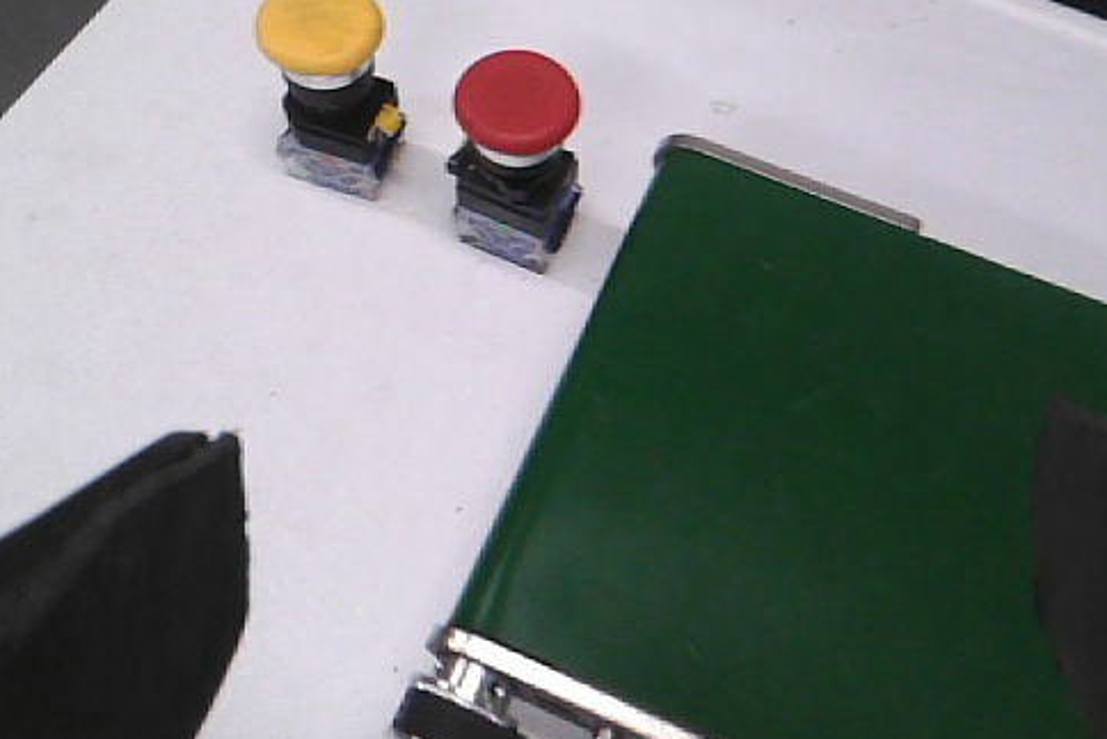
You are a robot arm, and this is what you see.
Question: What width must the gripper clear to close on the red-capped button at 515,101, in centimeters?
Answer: Something like 3.6 centimeters.

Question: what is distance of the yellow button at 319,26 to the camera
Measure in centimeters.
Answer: About 33.8 centimeters.

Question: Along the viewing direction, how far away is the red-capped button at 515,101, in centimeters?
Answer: That's 33.0 centimeters.

